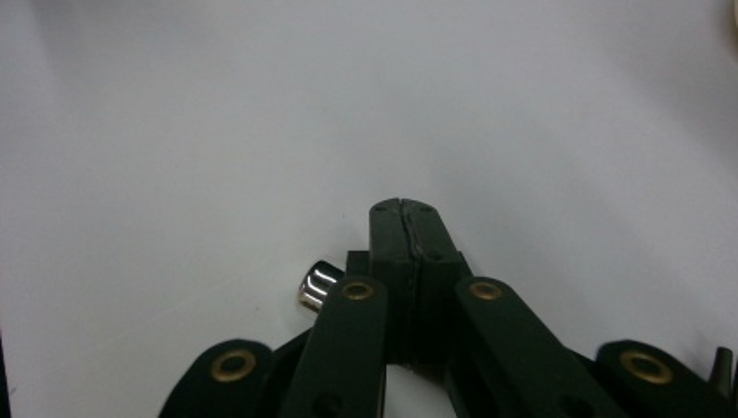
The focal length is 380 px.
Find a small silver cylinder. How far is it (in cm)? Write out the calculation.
Position in the image: (315, 286)
Edge pixels: (303, 304), (332, 264)
Size in pixels = √((332 − 303)² + (304 − 264)²) = 49 px
Actual size ≈ 1.6 cm
Distance from the camera = focal length × actual size ÷ size in pixels = 380 × 1.6 ÷ 49 = 12.4 cm
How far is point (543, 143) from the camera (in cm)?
14.2
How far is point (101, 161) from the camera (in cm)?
15.1
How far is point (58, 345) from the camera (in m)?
0.12
